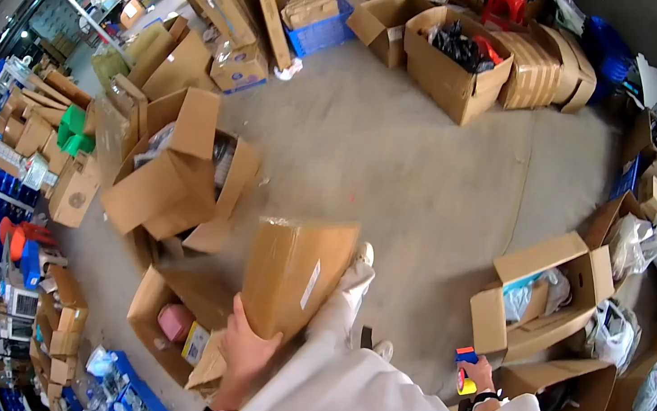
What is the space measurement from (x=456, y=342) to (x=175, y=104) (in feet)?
6.357

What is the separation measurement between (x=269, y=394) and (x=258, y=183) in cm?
145.0

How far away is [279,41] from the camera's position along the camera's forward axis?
62.09 inches

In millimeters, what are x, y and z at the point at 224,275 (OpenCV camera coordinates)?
(-520, 353, 1288)

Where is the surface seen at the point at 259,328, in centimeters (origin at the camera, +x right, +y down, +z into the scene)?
(-13.1, 23.5, 47.8)

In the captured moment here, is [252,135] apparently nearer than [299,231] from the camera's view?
No

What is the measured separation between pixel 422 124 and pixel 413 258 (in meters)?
0.777

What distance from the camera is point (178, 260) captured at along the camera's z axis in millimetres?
1339

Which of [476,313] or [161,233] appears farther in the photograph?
[161,233]

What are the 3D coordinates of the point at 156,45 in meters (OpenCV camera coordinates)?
(-1.373, -1.245, 1.594)

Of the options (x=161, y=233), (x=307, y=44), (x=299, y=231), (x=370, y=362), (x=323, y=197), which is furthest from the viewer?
(x=307, y=44)

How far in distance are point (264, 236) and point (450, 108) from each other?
1340mm

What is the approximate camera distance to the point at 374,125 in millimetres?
1605

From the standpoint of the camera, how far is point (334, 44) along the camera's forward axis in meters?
1.797

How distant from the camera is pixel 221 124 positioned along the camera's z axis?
1941 mm

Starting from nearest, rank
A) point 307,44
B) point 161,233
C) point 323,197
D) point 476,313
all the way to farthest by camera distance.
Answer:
1. point 476,313
2. point 161,233
3. point 323,197
4. point 307,44

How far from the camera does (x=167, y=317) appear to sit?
1100 mm

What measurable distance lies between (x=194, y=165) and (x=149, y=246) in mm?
832

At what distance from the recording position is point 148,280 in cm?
102.1

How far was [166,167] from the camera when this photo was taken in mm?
947

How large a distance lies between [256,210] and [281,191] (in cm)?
19.0

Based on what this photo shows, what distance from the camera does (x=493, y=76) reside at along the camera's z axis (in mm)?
1071

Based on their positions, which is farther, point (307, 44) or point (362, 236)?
point (307, 44)
